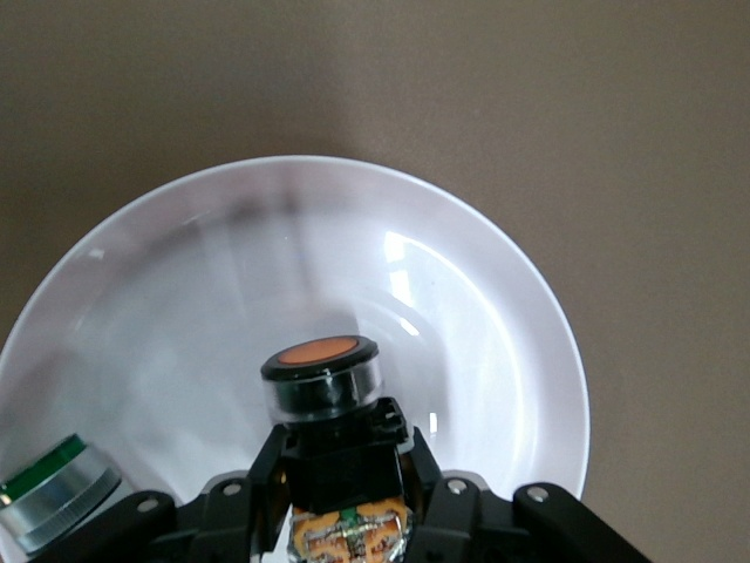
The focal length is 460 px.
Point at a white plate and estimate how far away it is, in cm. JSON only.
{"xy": [136, 351], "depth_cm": 14.4}
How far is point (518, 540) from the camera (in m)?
0.100
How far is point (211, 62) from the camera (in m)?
0.139
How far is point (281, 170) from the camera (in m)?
0.133
